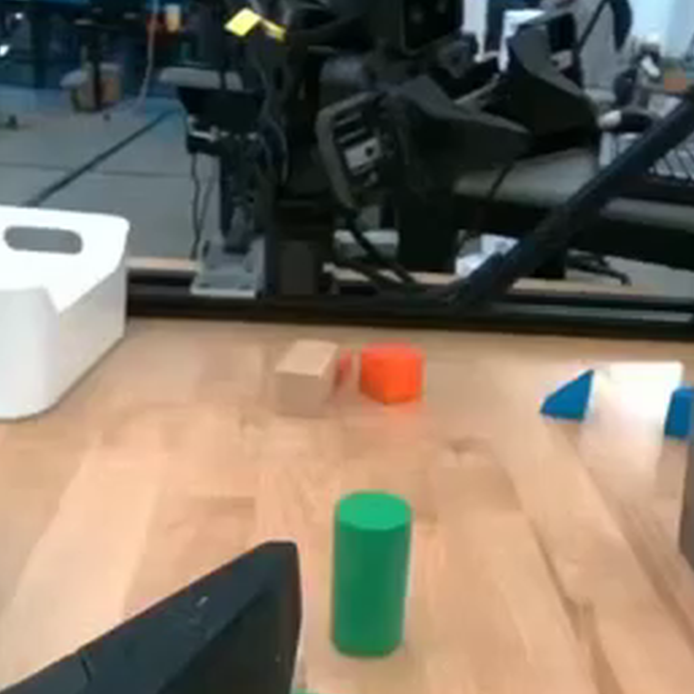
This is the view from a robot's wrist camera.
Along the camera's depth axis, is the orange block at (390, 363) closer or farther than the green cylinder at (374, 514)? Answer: farther
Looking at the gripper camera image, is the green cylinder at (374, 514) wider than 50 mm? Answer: no
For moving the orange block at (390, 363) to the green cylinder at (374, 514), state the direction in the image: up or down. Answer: down
